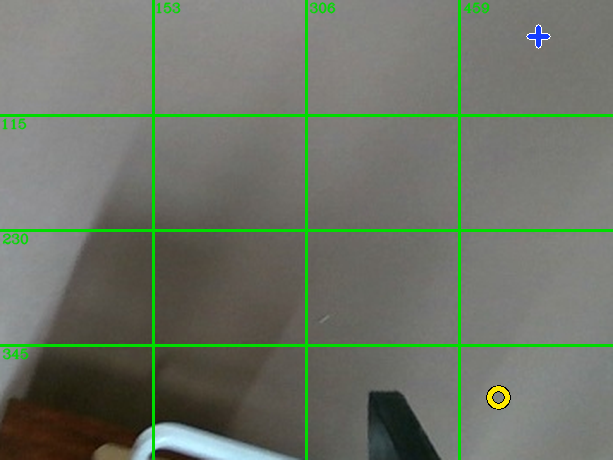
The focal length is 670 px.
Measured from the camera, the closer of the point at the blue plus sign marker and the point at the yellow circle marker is the point at the blue plus sign marker.
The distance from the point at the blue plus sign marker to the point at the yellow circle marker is 306 mm.
